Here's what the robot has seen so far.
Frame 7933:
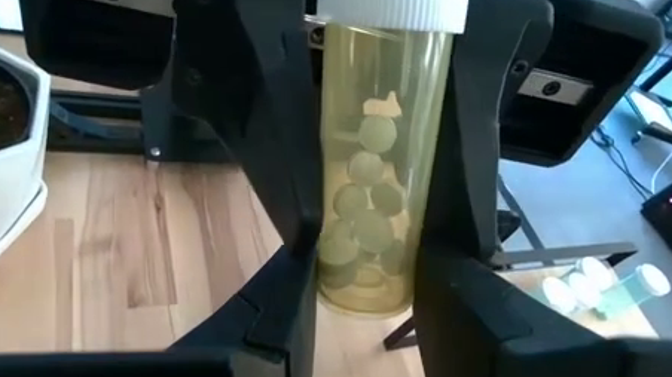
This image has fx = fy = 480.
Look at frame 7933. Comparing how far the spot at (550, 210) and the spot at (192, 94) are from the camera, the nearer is the spot at (192, 94).
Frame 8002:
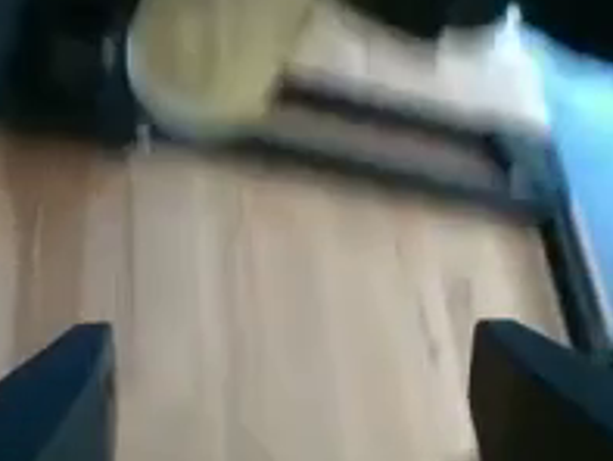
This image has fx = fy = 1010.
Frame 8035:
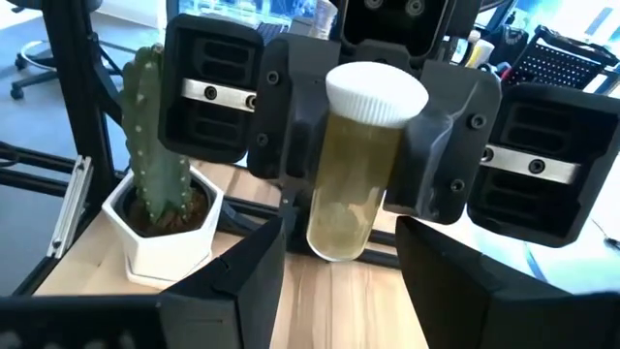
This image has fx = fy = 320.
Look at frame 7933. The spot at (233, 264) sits forty-nine centimetres from the camera.
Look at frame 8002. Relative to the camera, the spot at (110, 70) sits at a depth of fifty-eight centimetres.
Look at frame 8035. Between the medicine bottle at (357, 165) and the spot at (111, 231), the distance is fifty-five centimetres.
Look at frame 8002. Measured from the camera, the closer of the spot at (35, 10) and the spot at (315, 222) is the spot at (35, 10).
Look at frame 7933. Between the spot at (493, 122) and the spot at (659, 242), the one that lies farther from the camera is the spot at (659, 242).
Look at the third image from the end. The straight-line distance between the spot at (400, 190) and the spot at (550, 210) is two hundred forty-eight centimetres.
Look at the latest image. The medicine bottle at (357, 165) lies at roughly nine centimetres from the camera.
